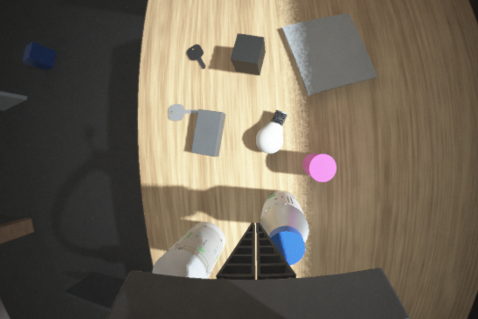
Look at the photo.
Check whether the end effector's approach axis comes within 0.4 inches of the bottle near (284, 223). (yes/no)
No
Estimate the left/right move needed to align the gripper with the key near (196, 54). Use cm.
8.2 centimetres left
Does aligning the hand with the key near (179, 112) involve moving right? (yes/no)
No
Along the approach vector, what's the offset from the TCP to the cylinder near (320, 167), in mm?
Around 72 millimetres
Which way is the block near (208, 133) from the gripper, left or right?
Left
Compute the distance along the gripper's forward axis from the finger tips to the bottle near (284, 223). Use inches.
Around 0.4 inches
